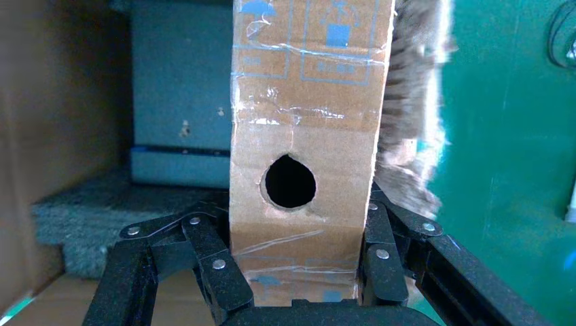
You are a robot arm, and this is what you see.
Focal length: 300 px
depth at point (412, 229) (cm)	10.5
distance from camera to point (141, 130) (cm)	33.9
point (137, 71) depth from viewpoint (cm)	32.9
depth of point (181, 14) (cm)	31.8
point (164, 134) z distance from camera (cm)	34.1
3D distance between point (412, 229) and point (191, 105) (cm)	29.3
point (191, 105) depth estimate (cm)	33.7
